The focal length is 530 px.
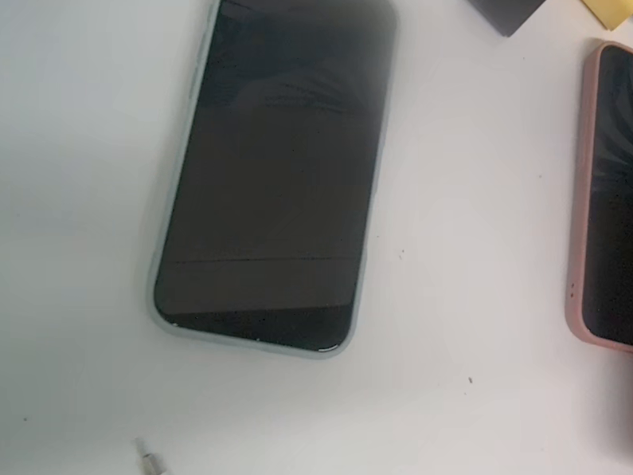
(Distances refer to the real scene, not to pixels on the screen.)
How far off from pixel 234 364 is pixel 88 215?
6.8cm

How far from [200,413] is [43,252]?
0.234ft

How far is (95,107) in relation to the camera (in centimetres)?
21.1

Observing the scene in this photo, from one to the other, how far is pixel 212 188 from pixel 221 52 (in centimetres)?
4.9

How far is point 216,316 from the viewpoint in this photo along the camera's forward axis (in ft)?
0.63

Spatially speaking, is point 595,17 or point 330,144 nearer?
point 330,144

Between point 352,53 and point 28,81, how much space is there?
4.53 inches

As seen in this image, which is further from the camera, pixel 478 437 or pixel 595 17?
pixel 595 17

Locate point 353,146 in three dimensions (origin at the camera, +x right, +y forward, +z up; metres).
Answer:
(0.016, 0.217, 0.034)

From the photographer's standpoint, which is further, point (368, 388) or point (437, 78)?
point (437, 78)

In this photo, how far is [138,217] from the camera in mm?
205

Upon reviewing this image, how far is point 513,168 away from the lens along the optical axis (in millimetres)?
244

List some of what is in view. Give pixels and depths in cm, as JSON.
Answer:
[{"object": "green-cased phone", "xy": [275, 151], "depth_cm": 20.9}]

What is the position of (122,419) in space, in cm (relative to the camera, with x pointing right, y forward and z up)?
(-6.2, 18.9, -5.7)

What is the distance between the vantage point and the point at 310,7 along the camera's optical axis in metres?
0.23

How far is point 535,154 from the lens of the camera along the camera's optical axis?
0.818ft

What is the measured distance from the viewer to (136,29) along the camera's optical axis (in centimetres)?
22.0

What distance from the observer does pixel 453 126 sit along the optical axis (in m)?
0.24
